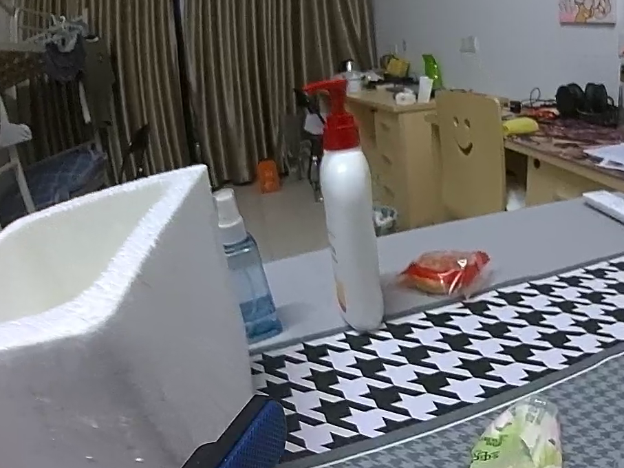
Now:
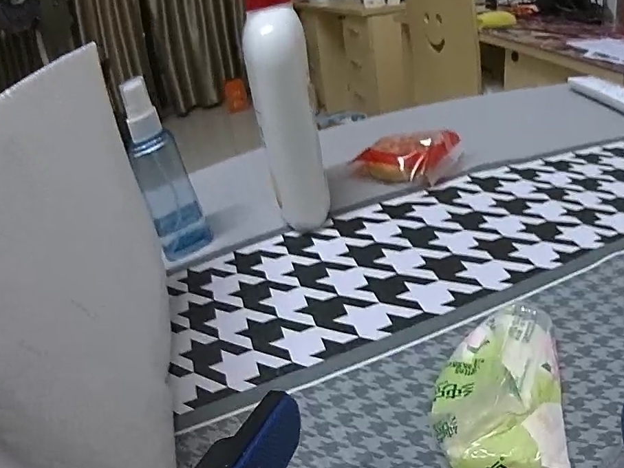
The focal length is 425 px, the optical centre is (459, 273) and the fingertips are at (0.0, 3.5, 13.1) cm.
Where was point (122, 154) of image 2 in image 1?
[223, 256]
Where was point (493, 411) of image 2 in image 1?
out of view
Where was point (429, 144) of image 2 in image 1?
[465, 265]
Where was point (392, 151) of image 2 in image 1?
[434, 267]
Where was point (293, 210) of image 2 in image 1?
[355, 314]
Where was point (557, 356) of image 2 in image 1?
[560, 434]
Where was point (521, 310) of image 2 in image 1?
[534, 401]
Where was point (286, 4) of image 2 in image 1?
[356, 146]
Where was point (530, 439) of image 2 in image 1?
out of view
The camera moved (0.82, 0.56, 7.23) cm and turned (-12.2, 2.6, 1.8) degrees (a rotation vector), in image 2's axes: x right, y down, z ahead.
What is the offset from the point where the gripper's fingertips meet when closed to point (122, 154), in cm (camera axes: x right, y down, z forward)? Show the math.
In image 1: (223, 256)
Lens distortion: too large to triangulate
Estimated depth ≈ 16.1 cm
Right of the camera ≈ -17.4 cm
Down from the camera ≈ -6.2 cm
Offset = (right, down, depth) - fingertips = (-17.4, -6.2, 16.1) - (0.0, 3.5, 13.1) = (-17.4, -9.7, 3.0) cm
If I closed now, would that point be between the fingertips? no
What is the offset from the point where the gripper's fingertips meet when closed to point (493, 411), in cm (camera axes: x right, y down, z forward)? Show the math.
In image 1: out of view, so can't triangulate
Estimated depth ≈ 14.0 cm
Right of the camera ≈ 1.2 cm
Down from the camera ≈ 4.7 cm
Offset = (right, down, depth) - fingertips = (1.2, 4.7, 14.0) - (0.0, 3.5, 13.1) = (1.2, 1.2, 0.9) cm
If I closed now, would that point be between the fingertips? maybe
